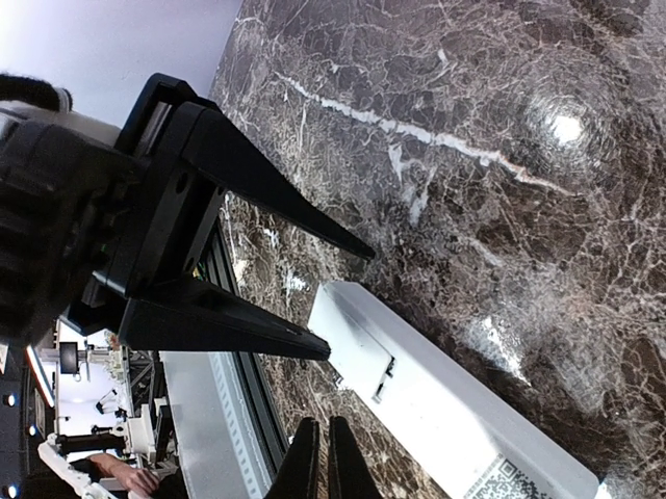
is pixel 537,109 further away than 1.9 in from cam
A. No B. Yes
B

How far from the camera would you say pixel 429,95 is?
A. 5.9 in B. 8.5 in
A

Next: pixel 409,113 or pixel 150,273, which is closer to the camera?
A. pixel 150,273 B. pixel 409,113
A

What is the direct line distance between pixel 600,443 and pixel 537,109?
A. 7.5 in B. 2.8 in C. 4.6 in
C

Which is at a greater distance from the camera, pixel 141,366 or pixel 466,228?
A. pixel 466,228 B. pixel 141,366
B

